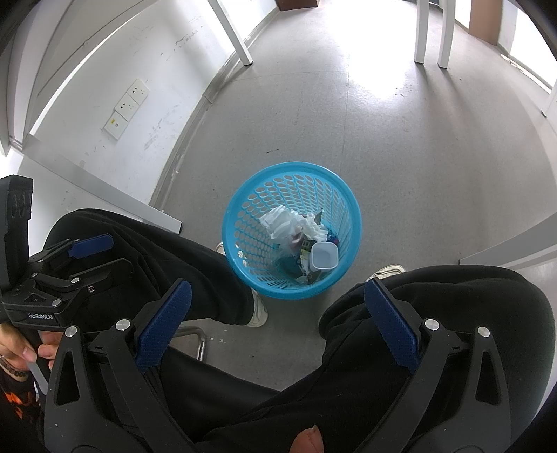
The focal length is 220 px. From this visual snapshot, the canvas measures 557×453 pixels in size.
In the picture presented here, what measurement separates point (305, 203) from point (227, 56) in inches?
45.88

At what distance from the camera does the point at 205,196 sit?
78.7 cm

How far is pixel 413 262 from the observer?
51.2cm

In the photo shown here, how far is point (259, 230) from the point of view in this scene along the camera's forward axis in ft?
1.768

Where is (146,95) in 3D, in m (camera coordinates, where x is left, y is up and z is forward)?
(0.532, 0.521, 0.627)

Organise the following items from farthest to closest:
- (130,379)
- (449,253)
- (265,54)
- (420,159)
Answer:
(265,54) → (420,159) → (449,253) → (130,379)

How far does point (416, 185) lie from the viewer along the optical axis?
57.2 centimetres

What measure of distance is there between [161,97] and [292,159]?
2.087 ft

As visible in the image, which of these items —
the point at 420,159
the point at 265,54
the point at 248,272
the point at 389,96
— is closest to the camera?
the point at 248,272

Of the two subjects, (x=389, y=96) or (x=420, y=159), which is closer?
(x=420, y=159)

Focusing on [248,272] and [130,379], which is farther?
[248,272]

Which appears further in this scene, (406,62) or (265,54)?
(265,54)

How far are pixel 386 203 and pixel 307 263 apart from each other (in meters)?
0.311

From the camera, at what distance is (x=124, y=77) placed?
500 millimetres

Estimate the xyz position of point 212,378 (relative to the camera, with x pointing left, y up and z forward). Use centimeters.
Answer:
(8.0, -18.6, 20.8)

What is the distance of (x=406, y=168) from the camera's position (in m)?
0.597

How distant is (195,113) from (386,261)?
3.443ft

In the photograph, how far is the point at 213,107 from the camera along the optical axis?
3.188 feet

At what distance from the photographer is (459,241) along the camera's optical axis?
477 mm

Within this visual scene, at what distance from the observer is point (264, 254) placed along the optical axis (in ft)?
1.792

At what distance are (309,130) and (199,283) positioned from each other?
659 millimetres

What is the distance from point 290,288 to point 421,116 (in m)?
0.810

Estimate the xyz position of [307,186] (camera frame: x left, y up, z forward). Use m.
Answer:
(-0.065, 0.090, 0.476)
